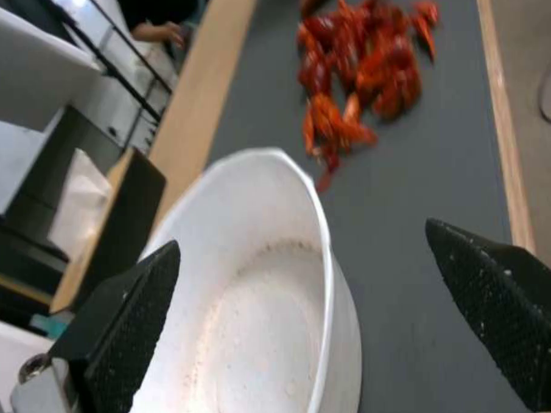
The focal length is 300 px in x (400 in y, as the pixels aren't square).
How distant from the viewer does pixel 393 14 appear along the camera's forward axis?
0.34 meters

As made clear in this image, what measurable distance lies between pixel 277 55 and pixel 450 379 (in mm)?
416

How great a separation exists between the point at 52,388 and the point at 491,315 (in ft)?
0.35

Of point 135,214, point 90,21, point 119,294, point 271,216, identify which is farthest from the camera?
point 90,21

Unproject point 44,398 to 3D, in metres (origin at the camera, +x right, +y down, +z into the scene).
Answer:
(-0.048, 0.030, 0.061)

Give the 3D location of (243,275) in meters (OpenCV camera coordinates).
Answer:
(-0.035, 0.058, 0.327)

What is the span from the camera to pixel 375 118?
31.8 centimetres

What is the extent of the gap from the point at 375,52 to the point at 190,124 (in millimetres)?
369

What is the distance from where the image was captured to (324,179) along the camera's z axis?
1.057 ft

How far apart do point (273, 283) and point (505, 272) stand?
0.788ft

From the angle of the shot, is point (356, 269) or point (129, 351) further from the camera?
point (356, 269)

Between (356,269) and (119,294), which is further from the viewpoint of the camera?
(356,269)

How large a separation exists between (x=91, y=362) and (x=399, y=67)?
12.62 inches

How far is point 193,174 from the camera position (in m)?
0.49

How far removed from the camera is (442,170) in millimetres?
254

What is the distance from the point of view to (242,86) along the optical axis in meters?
0.51

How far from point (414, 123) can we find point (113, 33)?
8.488ft

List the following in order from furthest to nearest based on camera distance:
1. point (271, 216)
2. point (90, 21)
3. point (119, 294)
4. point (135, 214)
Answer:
point (90, 21) → point (135, 214) → point (271, 216) → point (119, 294)

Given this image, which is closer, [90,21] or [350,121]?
[350,121]

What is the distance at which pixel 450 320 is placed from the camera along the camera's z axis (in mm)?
207

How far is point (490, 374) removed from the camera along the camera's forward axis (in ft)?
0.60

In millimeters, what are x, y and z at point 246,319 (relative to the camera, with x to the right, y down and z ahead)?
(-30, 87, 302)

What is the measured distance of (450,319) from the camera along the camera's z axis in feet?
0.68
